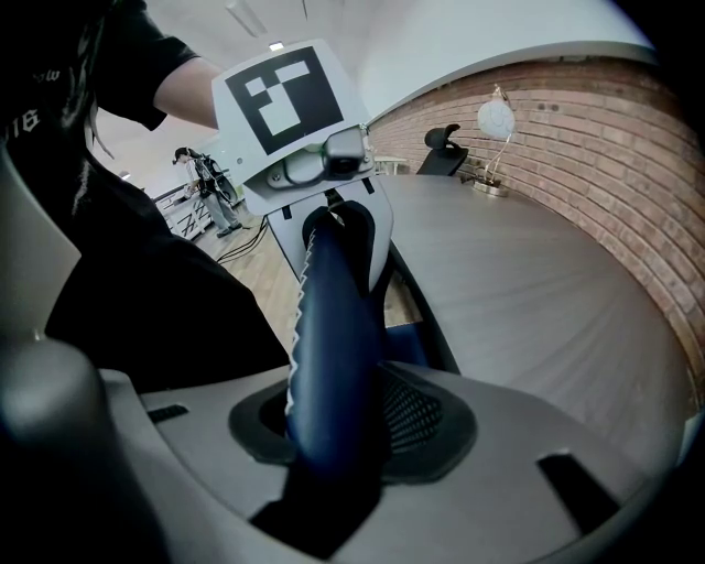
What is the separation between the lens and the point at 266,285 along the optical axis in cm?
128.5

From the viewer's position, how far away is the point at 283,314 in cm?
106.4

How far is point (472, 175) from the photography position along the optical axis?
839 millimetres

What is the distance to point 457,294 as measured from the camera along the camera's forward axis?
0.151 metres

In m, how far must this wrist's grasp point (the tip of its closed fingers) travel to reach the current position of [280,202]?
0.120

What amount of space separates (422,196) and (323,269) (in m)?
0.422

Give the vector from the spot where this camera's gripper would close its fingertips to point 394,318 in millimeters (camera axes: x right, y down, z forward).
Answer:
(258, 190, 878)

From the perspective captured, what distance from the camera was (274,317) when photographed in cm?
104.5

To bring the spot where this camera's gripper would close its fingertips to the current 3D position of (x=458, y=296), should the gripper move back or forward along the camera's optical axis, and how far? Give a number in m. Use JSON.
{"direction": "forward", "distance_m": 0.043}

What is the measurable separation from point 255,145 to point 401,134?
2.435 m

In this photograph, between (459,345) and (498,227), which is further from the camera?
(498,227)

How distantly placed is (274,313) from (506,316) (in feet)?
3.912

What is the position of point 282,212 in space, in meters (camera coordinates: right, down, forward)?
(-0.055, -0.051, 0.116)

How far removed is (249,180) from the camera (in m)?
0.096

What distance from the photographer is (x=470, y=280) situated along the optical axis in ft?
0.540

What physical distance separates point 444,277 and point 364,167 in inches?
5.43

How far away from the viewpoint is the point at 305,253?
13.0 cm

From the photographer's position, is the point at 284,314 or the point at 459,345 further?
the point at 284,314

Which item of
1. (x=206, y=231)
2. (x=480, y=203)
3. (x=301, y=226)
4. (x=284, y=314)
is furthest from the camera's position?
(x=206, y=231)

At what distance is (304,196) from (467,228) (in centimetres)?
28.3

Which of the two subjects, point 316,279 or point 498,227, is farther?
point 498,227

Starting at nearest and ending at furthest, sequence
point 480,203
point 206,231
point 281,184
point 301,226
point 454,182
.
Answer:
1. point 281,184
2. point 301,226
3. point 480,203
4. point 454,182
5. point 206,231

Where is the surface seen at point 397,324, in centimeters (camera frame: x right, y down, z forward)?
(25.7, 26.9, 95.2)

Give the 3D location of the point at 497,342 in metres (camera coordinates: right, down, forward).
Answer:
(0.120, 0.053, 0.109)

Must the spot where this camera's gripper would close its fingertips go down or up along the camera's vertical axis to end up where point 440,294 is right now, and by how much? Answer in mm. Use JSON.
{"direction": "up", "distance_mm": 38}

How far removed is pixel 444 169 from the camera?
76.0 cm

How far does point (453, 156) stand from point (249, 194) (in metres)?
1.063
